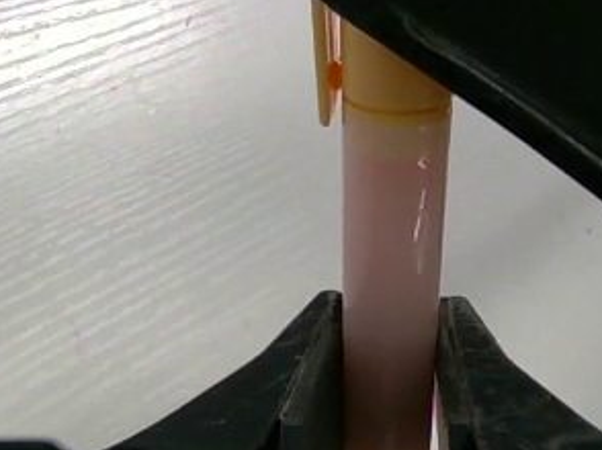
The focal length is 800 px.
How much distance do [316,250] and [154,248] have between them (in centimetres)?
5.9

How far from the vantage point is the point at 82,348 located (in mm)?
248

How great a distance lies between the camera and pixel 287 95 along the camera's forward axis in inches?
11.72

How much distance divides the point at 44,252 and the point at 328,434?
18.3 centimetres

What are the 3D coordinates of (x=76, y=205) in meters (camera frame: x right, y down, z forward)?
(-0.067, -0.006, 0.255)

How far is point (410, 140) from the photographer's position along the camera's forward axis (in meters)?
0.108

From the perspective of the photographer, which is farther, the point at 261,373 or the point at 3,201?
the point at 3,201

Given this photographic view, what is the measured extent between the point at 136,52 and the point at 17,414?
0.387ft

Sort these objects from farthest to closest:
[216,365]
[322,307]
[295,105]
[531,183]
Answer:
[531,183], [295,105], [216,365], [322,307]

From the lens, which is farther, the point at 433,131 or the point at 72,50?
the point at 72,50

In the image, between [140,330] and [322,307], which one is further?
[140,330]

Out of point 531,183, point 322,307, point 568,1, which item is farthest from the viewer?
point 531,183

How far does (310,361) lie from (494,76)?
0.044 metres

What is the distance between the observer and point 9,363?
238mm

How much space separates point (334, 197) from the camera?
29.9cm

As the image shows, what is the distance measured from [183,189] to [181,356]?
2.14 inches

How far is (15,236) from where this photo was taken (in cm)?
24.5

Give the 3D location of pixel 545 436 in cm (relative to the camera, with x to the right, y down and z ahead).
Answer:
(2.5, 2.2, 7.9)

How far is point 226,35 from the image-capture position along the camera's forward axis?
290mm

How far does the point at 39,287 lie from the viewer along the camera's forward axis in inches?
9.67

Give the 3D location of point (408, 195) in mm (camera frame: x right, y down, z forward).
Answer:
(15, -4, 112)

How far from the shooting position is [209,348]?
0.266m

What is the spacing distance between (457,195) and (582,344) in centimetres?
9.2
